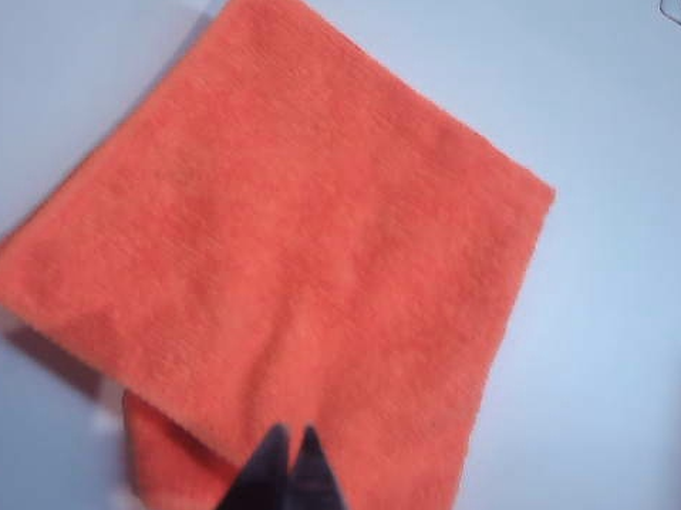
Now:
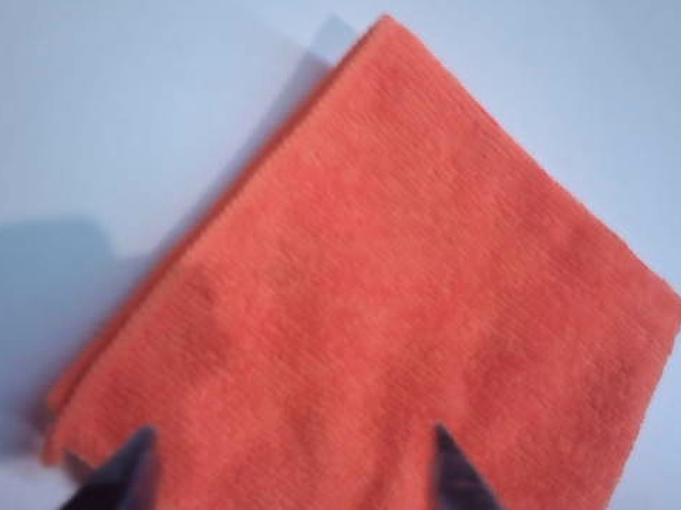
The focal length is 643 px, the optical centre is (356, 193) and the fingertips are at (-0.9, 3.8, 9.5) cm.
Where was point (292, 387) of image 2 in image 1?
[193, 262]
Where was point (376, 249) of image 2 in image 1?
[263, 154]
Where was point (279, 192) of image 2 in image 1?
[175, 112]
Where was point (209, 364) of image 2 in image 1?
[119, 243]
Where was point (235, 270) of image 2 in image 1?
[138, 171]
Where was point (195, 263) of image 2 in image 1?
[102, 165]
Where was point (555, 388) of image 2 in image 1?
[435, 262]
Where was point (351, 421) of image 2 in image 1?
[248, 289]
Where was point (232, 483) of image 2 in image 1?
[141, 334]
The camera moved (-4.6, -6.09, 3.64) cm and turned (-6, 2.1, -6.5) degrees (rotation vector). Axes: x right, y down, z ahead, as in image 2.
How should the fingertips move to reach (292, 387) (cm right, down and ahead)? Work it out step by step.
Match in image 1: (193, 262)
Lens distortion: small
Without the rotation = (193, 262) rotated by (6, -2.1, 6.5) degrees = (165, 175)
Disparity in y = 175 - 387 = -212 px
Pixels from centre = 175 - 193 = -18 px
Depth = (focal length * move down - pixels from centre * move ahead) / disparity = (643 * (-6.09) - (-18) * 3.64) / (-212) = (-3915.87 - (-65.52)) / (-212) = -3850.35 / (-212) = 18.2 cm
Right of the camera = (x - centre x) * depth / focal length = (292 - 356) * 18.2 / 643 = -1.8 cm
Down from the camera = (y - centre y) * depth / focal length = (387 - 193) * 18.2 / 643 = 5.5 cm
From the fingertips = (right, down, depth) - fingertips = (-1.8, 5.5, 18.2) - (-0.9, 3.8, 9.5) = (-0.9, 1.7, 8.7) cm
Between the fingers? no
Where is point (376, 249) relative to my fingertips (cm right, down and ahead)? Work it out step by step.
Match in image 1: (263, 154)
Lens distortion: small
Without the rotation = (263, 154) rotated by (6, -2.1, 6.5) degrees = (246, 74)
Disparity in y = 74 - 249 = -175 px
Pixels from centre = 74 - 193 = -119 px
Depth = (focal length * move down - pixels from centre * move ahead) / disparity = (643 * (-6.09) - (-119) * 3.64) / (-175) = (-3915.87 - (-433.16)) / (-175) = -3482.71 / (-175) = 19.9 cm
Right of the camera = (x - centre x) * depth / focal length = (376 - 356) * 19.9 / 643 = 0.6 cm
Down from the camera = (y - centre y) * depth / focal length = (249 - 193) * 19.9 / 643 = 1.7 cm
From the fingertips = (right, down, depth) - fingertips = (0.6, 1.7, 19.9) - (-0.9, 3.8, 9.5) = (1.5, -2.1, 10.4) cm
Between the fingers? no
